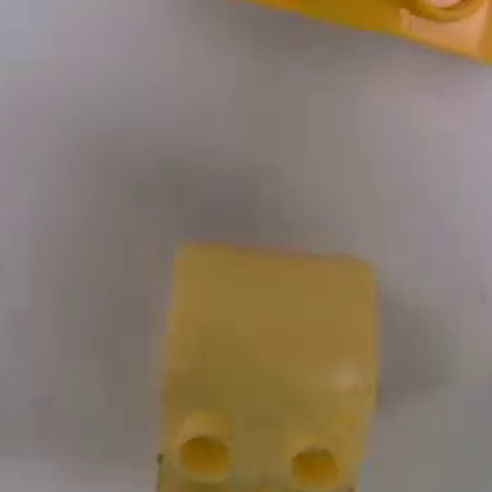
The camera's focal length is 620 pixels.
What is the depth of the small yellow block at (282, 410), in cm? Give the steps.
Real size: about 2.9 cm
Endpoints: (162, 400), (370, 419)
Size in pixels = sqrt((370 - 162)^2 + (419 - 400)^2) = 209 px
Depth = focal length * real size / size in pixels = 620 * 2.9 / 209 = 8.6 cm
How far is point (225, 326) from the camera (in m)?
0.087
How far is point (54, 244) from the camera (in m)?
0.108
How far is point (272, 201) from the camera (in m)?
0.104
